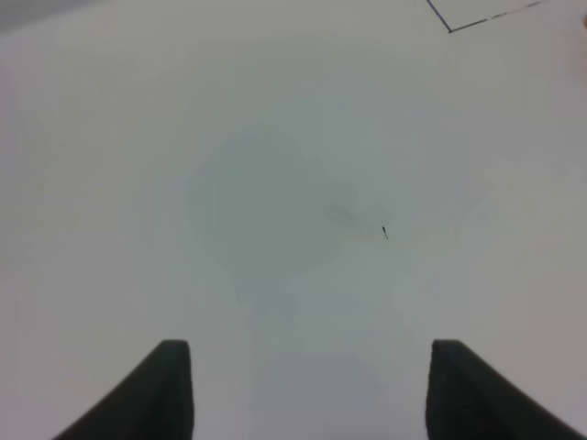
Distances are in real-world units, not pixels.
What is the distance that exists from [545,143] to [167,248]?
0.958 feet

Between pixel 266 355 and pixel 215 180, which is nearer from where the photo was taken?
pixel 266 355

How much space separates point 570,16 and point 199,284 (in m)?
0.387

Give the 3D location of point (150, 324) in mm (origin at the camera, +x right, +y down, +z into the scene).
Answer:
(-102, 69, 385)

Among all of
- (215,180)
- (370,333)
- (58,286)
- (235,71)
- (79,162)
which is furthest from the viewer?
(235,71)

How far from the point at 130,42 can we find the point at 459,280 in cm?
38.8

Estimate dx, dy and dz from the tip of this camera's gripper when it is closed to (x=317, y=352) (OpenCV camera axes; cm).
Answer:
(0.9, 5.3, 23.4)

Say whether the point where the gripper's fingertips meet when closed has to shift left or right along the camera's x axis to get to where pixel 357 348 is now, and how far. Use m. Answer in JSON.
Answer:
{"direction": "right", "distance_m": 0.034}

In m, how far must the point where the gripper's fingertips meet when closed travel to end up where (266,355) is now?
0.245

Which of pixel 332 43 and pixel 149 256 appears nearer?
pixel 149 256

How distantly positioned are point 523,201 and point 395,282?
11.0 centimetres

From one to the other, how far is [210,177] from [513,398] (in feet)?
1.224

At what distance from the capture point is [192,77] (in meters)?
0.510

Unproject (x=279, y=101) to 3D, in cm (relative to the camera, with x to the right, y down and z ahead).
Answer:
(-1.7, -10.6, 47.9)

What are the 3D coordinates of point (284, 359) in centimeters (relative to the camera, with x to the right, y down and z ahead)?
(-0.9, 8.8, 35.8)

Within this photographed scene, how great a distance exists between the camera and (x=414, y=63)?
0.480m

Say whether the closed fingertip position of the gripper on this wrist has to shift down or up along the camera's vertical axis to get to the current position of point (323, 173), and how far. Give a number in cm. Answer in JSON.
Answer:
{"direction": "up", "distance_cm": 6.9}

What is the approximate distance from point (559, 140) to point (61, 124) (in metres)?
0.414

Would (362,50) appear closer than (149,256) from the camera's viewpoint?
No

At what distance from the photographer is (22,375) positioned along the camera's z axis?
1.237 ft

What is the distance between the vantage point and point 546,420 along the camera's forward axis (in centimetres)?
8.8

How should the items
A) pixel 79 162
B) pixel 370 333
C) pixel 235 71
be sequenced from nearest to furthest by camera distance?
1. pixel 370 333
2. pixel 79 162
3. pixel 235 71

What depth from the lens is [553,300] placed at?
0.354 meters

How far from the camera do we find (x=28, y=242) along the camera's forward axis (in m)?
0.435

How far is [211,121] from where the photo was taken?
0.478 metres

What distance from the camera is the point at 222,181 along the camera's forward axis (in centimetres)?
44.2

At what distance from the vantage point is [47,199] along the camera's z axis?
456 mm
